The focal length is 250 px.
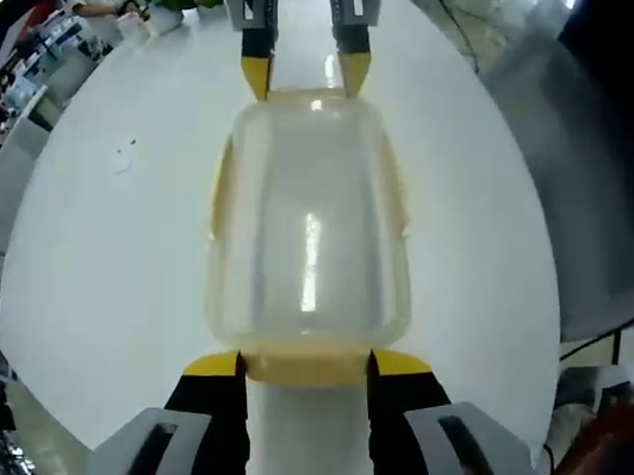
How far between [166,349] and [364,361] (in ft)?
0.690

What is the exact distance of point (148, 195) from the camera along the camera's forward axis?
0.270 metres

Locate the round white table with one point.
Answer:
[94,269]

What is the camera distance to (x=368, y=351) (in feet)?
0.351

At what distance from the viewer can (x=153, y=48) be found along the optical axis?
0.469 metres

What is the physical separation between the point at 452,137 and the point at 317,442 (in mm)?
364

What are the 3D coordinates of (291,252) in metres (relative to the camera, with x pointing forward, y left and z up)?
(0.210, 0.021, -0.013)

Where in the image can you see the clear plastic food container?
(306,227)

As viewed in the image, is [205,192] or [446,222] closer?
[446,222]

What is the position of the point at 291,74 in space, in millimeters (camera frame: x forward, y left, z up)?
(324, 36, 247)

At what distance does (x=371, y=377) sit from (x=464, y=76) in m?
0.458

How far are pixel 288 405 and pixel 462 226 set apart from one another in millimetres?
239

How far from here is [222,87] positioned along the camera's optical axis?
1.082 feet

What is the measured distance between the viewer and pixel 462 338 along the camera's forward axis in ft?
0.636

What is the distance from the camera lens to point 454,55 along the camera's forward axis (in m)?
0.335

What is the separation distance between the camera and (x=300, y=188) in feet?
0.705

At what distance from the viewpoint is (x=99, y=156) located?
317mm

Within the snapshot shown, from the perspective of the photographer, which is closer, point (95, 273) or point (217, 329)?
point (217, 329)
